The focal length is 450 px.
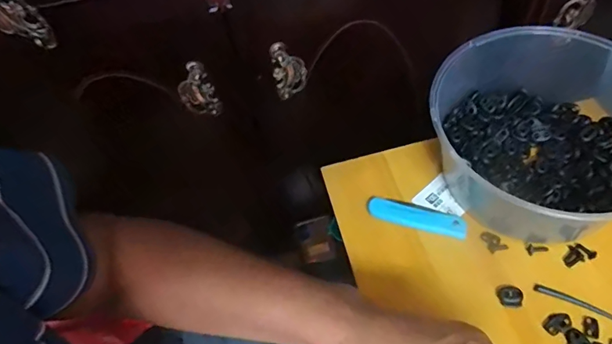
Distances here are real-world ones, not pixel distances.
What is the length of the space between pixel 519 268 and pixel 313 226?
48.3cm

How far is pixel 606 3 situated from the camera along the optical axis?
521 mm

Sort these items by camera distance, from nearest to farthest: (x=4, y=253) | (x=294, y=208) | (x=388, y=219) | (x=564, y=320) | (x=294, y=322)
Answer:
(x=4, y=253), (x=294, y=322), (x=564, y=320), (x=388, y=219), (x=294, y=208)

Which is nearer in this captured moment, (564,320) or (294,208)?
(564,320)

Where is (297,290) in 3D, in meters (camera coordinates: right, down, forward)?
(-0.005, 0.083, 0.321)

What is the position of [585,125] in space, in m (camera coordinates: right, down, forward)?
(0.309, -0.051, 0.481)

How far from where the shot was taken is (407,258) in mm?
444

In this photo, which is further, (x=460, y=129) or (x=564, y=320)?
(x=460, y=129)

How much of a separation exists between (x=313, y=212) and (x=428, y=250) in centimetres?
42.7

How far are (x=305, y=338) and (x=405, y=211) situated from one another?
20.2cm

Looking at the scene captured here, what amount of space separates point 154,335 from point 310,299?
264mm

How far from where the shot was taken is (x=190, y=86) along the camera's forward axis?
1.816ft

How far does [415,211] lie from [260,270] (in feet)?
0.65

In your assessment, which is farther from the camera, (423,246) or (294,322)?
(423,246)

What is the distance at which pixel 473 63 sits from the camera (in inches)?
19.16

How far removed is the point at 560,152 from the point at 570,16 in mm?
179

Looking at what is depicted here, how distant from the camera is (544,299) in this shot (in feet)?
1.33

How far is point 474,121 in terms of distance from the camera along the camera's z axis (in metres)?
0.50

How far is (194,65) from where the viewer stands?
0.53 meters

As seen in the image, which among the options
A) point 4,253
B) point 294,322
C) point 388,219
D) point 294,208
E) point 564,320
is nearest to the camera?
point 4,253

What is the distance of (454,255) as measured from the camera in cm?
44.0

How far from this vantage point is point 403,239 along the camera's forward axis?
17.88 inches

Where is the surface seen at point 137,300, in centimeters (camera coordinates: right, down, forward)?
(-13.0, 10.0, 36.6)
